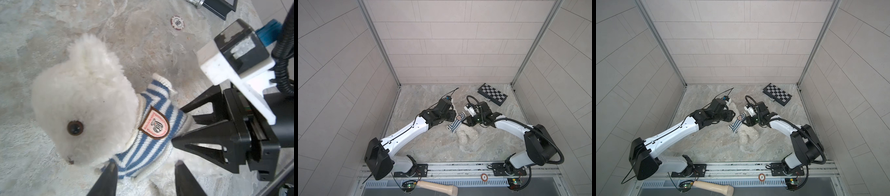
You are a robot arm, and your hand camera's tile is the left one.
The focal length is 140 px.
alignment offset from the gripper's centerline to the poker chip seen at <177, 23>	right 9.3 centimetres, then up 6.5 centimetres
required lateral move for the blue-and-white striped shirt seen at <154, 128>	right
remaining fingertip advance to the blue-and-white striped shirt seen at <154, 128>	7.7 centimetres
